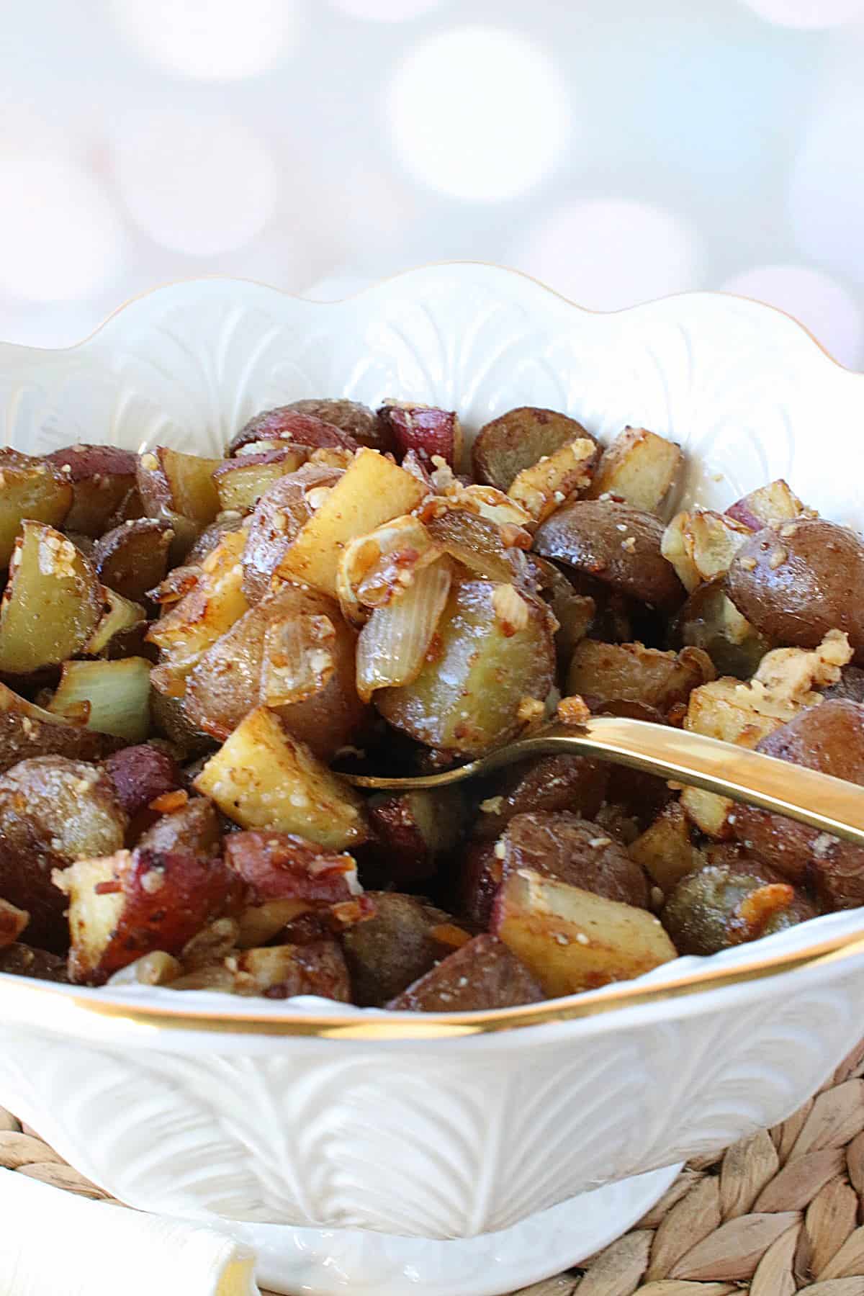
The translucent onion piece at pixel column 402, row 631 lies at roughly 38.5 cm from the camera.
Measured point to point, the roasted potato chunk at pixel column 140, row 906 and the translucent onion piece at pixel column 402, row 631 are 8.4 cm apart.
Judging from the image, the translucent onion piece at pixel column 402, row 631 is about 3.4 cm long.
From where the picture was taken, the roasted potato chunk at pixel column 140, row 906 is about 33.9 cm away.
